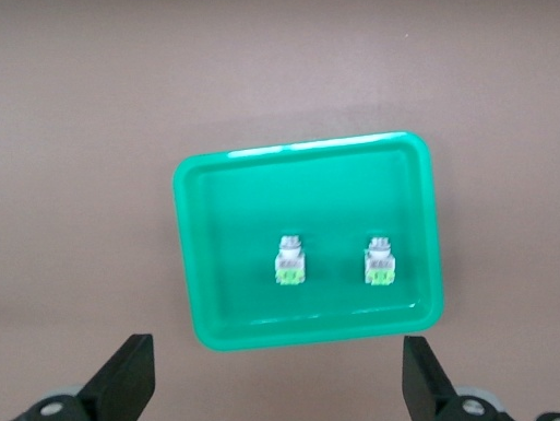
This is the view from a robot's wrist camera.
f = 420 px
**Relative to my gripper, is the whole green tray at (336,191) on the left or the right? Answer in a sentence.**
The answer is right.

**Determine if the end effector, advanced 99 cm along its pointing direction, would still be short of the whole green tray.**
Nope.

